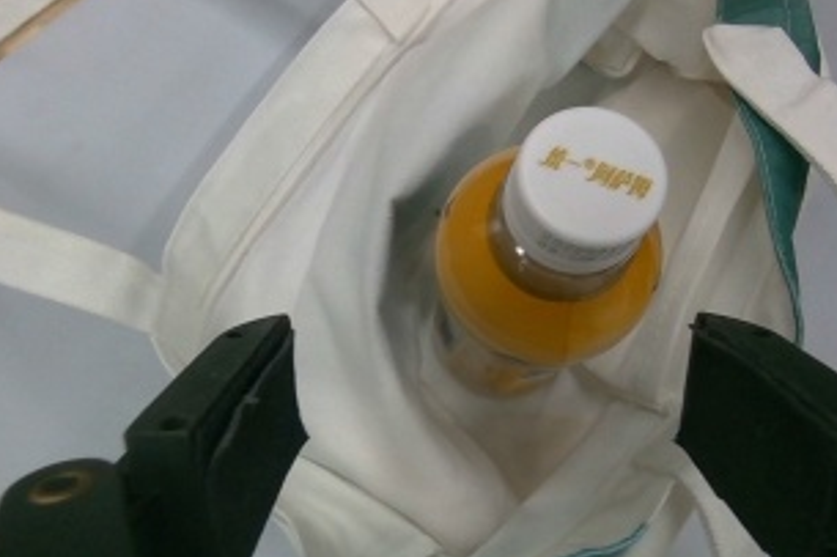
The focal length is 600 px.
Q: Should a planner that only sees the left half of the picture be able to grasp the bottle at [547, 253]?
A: no
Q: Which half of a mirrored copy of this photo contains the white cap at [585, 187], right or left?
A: left
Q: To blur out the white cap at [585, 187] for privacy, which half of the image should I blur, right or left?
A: right
